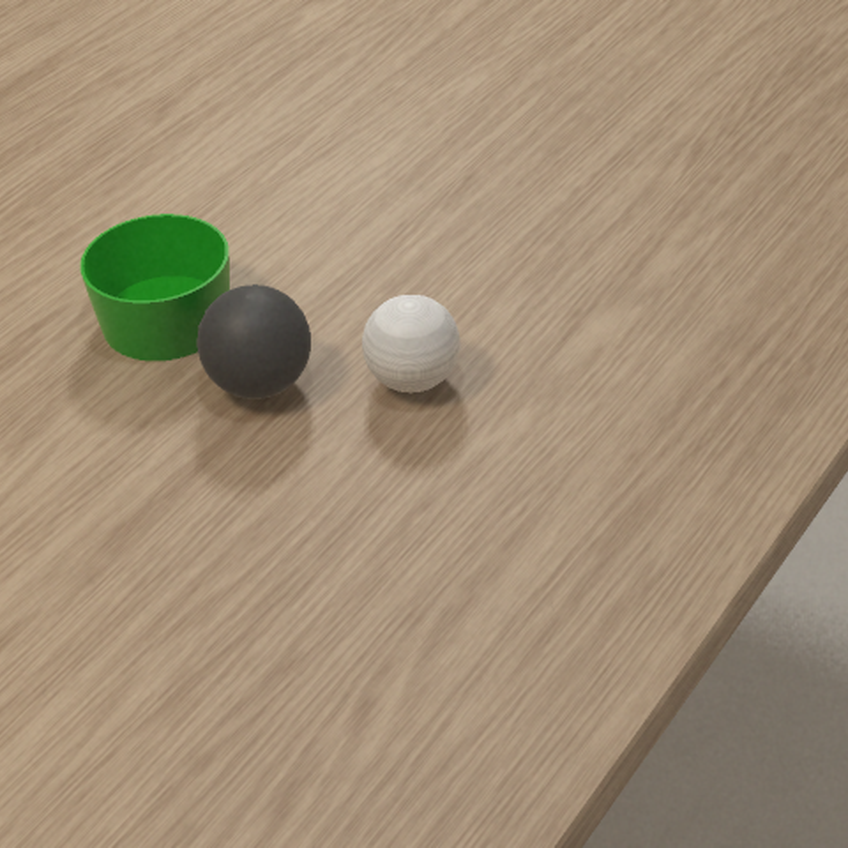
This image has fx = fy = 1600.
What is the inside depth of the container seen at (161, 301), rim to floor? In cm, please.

4 cm

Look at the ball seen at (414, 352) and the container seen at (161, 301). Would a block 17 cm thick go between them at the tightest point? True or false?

false

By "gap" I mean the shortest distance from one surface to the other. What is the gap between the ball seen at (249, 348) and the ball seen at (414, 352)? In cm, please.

3 cm

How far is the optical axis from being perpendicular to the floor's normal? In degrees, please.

42 degrees

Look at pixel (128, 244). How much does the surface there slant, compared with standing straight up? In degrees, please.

6 degrees

